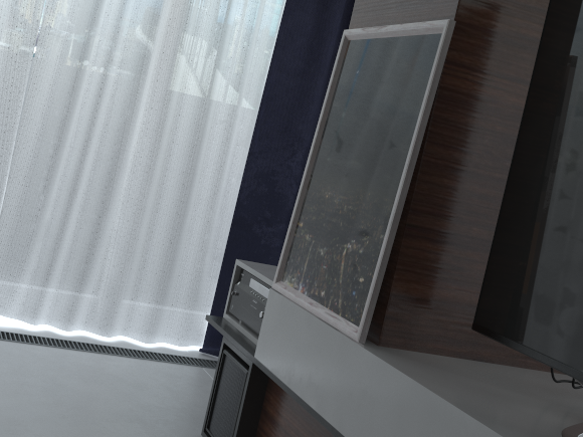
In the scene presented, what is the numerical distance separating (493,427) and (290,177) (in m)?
2.17

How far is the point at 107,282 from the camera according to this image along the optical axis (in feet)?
11.2

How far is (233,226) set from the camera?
3553 mm

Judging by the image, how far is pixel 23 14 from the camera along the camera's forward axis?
10.2ft

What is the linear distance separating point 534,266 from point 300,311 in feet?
2.03

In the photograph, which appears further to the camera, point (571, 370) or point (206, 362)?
point (206, 362)

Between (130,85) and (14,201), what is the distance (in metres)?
0.61

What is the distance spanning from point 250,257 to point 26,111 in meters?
1.06

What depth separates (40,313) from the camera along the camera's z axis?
3.31m

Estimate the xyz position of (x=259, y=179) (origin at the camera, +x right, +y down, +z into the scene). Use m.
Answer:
(-0.13, -0.16, 3.56)

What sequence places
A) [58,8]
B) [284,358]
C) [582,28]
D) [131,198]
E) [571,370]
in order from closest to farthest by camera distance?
[571,370], [582,28], [284,358], [58,8], [131,198]

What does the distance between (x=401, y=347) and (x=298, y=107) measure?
177 cm

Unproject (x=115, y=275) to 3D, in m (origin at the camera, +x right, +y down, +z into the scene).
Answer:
(-0.68, 0.22, 3.39)

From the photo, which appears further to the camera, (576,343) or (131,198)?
(131,198)

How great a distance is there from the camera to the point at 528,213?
5.88 feet

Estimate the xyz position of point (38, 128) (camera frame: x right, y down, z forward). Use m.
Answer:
(-0.94, -0.34, 3.23)

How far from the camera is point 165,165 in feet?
11.3

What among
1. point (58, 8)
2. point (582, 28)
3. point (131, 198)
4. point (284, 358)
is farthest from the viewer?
point (131, 198)

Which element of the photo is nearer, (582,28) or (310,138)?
(582,28)

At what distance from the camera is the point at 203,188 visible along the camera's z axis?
351 cm

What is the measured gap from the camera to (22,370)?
9.17 ft

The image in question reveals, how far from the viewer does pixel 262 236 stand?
358 centimetres

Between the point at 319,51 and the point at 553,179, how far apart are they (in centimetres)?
193
